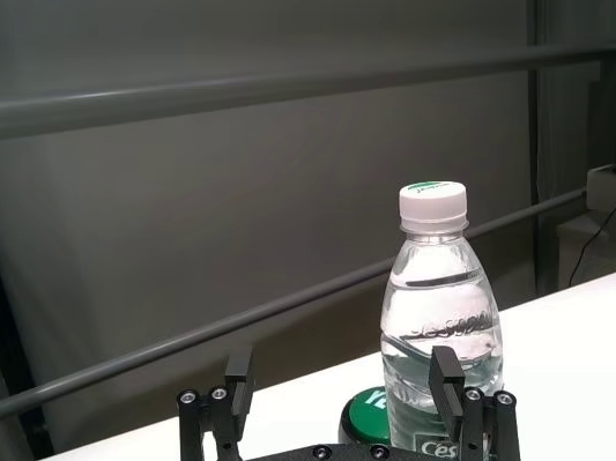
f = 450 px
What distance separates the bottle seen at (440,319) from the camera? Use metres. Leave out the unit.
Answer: 0.195
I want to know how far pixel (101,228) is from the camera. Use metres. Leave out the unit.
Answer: 0.746
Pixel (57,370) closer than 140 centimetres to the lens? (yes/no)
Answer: yes
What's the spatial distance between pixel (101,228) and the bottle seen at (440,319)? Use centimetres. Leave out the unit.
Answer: 68.0
